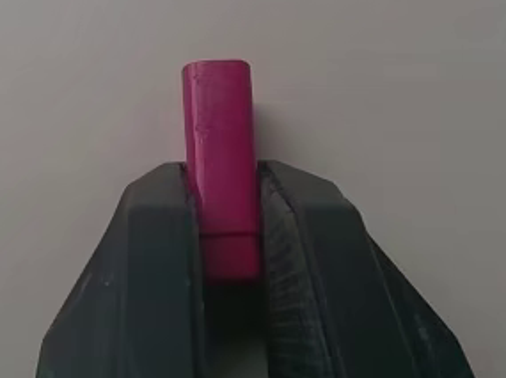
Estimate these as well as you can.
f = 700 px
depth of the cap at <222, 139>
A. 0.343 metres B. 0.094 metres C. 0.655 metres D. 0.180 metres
B
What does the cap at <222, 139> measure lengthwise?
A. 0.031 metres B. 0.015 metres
A
